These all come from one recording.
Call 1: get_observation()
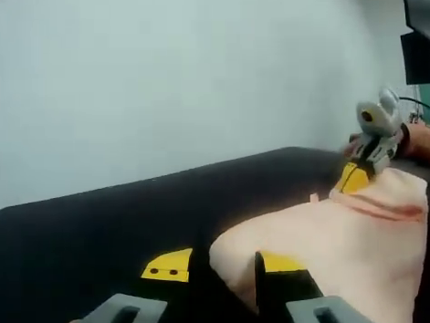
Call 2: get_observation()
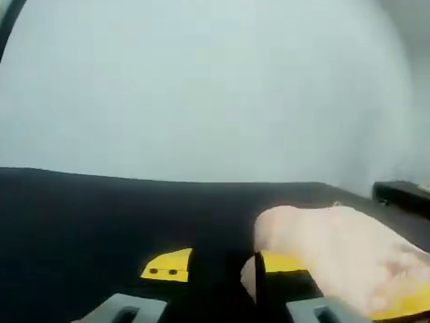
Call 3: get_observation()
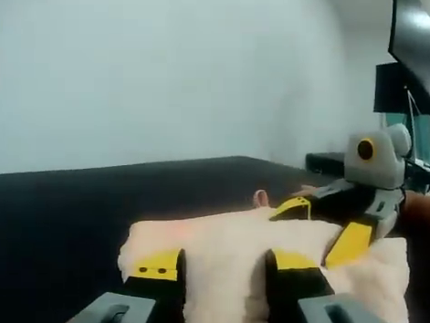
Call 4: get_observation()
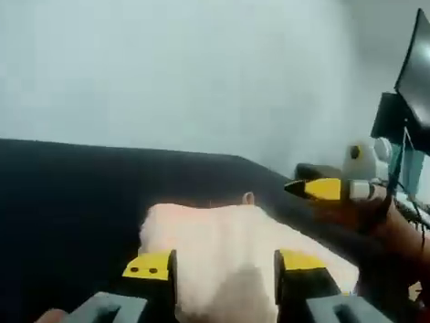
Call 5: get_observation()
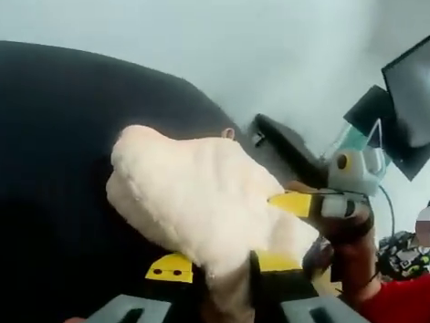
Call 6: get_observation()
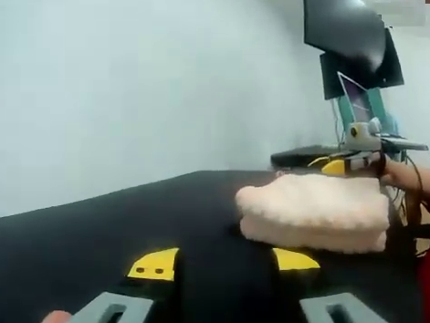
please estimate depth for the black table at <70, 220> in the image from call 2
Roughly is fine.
Estimated at 197 mm.
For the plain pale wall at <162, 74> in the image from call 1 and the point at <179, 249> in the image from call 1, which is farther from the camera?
The plain pale wall at <162, 74> in the image from call 1 is the farther one.
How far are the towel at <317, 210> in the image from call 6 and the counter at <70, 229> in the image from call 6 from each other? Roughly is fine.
It comes to 354 mm.
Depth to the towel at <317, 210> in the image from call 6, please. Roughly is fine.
I'd estimate 158 mm.
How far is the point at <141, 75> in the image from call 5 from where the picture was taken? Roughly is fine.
440 mm.
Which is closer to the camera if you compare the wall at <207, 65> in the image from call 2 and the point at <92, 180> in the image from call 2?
I'd say the point at <92, 180> in the image from call 2.
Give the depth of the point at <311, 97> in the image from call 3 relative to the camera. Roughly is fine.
Close to 1020 mm.
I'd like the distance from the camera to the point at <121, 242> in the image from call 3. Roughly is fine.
Somewhere near 155 mm.
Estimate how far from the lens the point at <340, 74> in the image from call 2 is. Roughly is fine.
Roughly 649 mm from the viewpoint.
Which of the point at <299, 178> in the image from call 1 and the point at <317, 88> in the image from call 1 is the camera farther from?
That's the point at <317, 88> in the image from call 1.
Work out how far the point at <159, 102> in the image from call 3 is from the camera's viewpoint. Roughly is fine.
Approximately 480 mm.
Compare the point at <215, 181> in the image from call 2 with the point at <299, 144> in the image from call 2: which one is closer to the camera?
Going with the point at <215, 181> in the image from call 2.
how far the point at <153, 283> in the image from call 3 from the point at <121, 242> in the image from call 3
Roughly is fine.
About 105 mm.
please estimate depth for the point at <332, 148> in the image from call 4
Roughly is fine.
It's 1376 mm away.
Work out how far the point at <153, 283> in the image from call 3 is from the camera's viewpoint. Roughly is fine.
About 71 mm.
